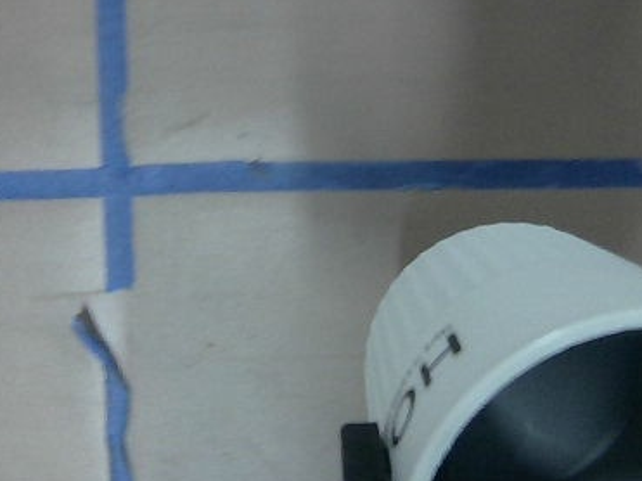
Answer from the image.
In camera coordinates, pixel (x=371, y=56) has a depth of 0.243 m.
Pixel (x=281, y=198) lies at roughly 0.251 m from the camera.
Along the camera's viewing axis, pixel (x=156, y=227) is 0.253 m out.
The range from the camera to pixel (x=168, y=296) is 0.258 m.
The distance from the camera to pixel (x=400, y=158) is 0.249 m.
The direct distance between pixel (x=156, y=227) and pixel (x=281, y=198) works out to 0.040 m.
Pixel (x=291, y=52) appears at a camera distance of 0.242 m.
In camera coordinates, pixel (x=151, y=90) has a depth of 0.245 m.
